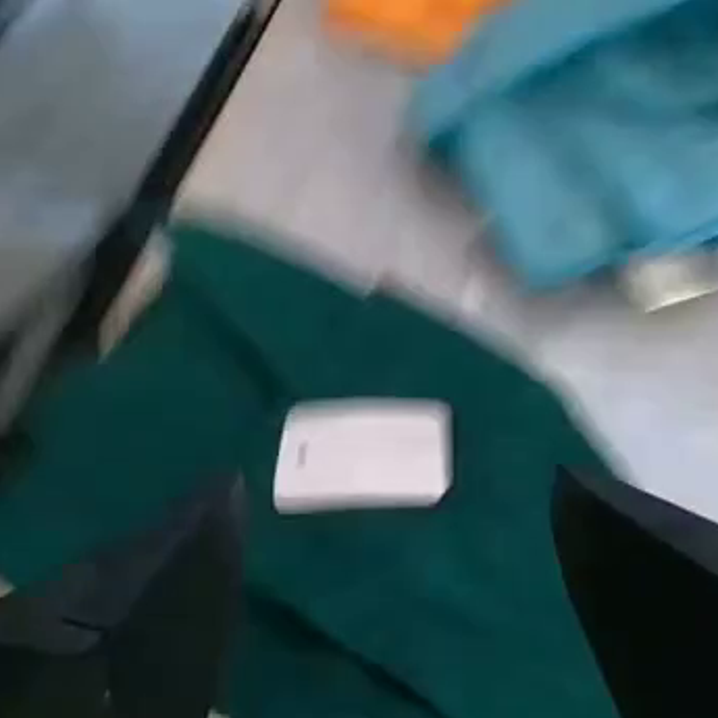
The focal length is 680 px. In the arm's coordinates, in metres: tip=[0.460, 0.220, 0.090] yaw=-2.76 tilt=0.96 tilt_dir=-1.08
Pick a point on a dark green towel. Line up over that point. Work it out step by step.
Dark green towel: pixel (415, 644)
Spot straight below the gripper: (422, 602)
Error right in the picture ≈ -0.003 m
Error up in the picture ≈ -0.010 m
Picture right, in the arm's axes = (cos(yaw), sin(yaw)) = (cos(-2.76), sin(-2.76)) = (-0.928, -0.372)
Picture up, in the arm's axes = (-sin(yaw), cos(yaw)) = (0.372, -0.928)
Move = error right × picture right + error up × picture up = -0.003 × (-0.928, -0.372) + (-0.010) × (0.372, -0.928) = (-0.001, 0.010) m
New position = tip + move = (0.460, 0.220) + (-0.001, 0.010) = (0.459, 0.230) m
Length of the move = √((-0.001)² + 0.010²) = 0.010 m
Lined up to begin with (within 0.02 m)? 0.010 < 0.02, so yes
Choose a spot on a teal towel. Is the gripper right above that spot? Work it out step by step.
Teal towel: pixel (585, 111)
Spot straight below the gripper: (422, 602)
Error right in the picture ≈ 0.064 m
Error up in the picture ≈ 0.155 m
Picture right, in the arm's axes = (cos(yaw), sin(yaw)) = (cos(-2.76), sin(-2.76)) = (-0.928, -0.372)
Picture up, in the arm's axes = (-sin(yaw), cos(yaw)) = (0.372, -0.928)
Move = error right × picture right + error up × picture up = 0.064 × (-0.928, -0.372) + 0.155 × (0.372, -0.928) = (-0.002, -0.168) m
New position = tip + move = (0.460, 0.220) + (-0.002, -0.168) = (0.458, 0.052) m
Length of the move = √((-0.002)² + (-0.168)²) = 0.168 m
Lined up (within 0.02 m)? 0.168 ≥ 0.02, so no
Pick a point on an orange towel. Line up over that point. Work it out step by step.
Orange towel: pixel (419, 30)
Spot straight below the gripper: (422, 602)
Error right in the picture ≈ 0.014 m
Error up in the picture ≈ 0.266 m
Picture right, in the arm's axes = (cos(yaw), sin(yaw)) = (cos(-2.76), sin(-2.76)) = (-0.928, -0.372)
Picture up, in the arm's axes = (-sin(yaw), cos(yaw)) = (0.372, -0.928)
Move = error right × picture right + error up × picture up = 0.014 × (-0.928, -0.372) + 0.266 × (0.372, -0.928) = (0.086, -0.252) m
New position = tip + move = (0.460, 0.220) + (0.086, -0.252) = (0.546, -0.032) m
Length of the move = √(0.086² + (-0.252)²) = 0.266 m
Lined up to begin with (within 0.02 m)? 0.266 ≥ 0.02, so no
